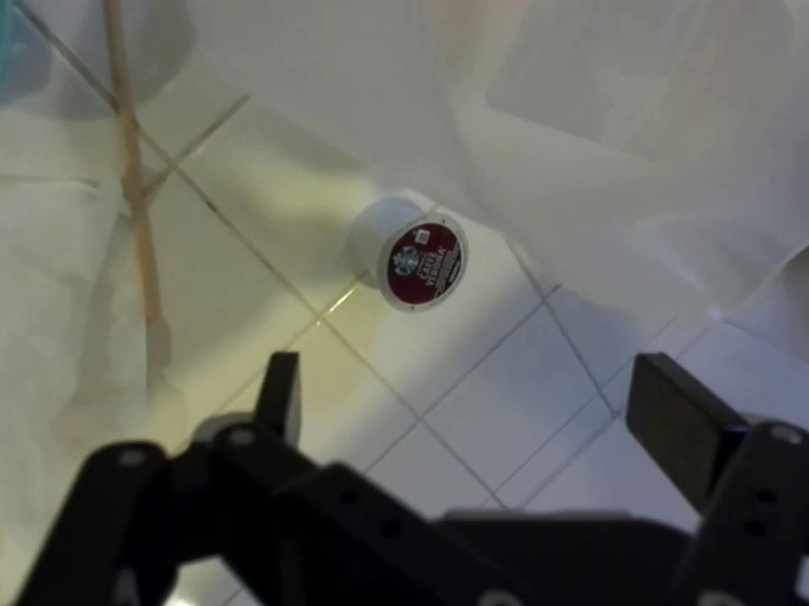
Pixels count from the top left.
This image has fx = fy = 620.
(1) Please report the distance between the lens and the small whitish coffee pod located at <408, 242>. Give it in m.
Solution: The small whitish coffee pod located at <408, 242> sits about 0.285 meters away.
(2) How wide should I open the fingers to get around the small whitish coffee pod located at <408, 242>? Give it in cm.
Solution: I'd say 4.8 centimeters.
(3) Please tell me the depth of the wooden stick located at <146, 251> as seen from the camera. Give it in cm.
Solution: Its depth is about 27.9 centimeters.
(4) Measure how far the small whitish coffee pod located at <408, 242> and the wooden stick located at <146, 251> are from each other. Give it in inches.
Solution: Roughly 4.7 inches.
